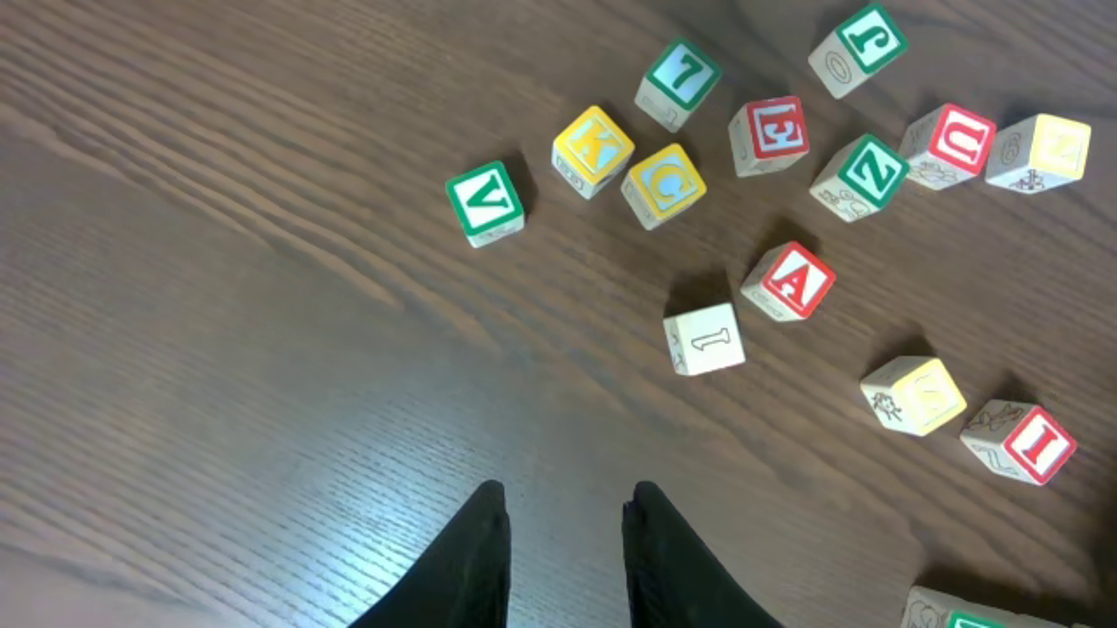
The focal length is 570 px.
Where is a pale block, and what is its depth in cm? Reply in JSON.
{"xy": [704, 334], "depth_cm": 27.7}
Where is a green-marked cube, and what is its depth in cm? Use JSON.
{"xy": [479, 191], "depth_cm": 27.5}
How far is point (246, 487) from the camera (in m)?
0.291
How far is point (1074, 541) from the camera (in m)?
0.312
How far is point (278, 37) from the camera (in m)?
0.305
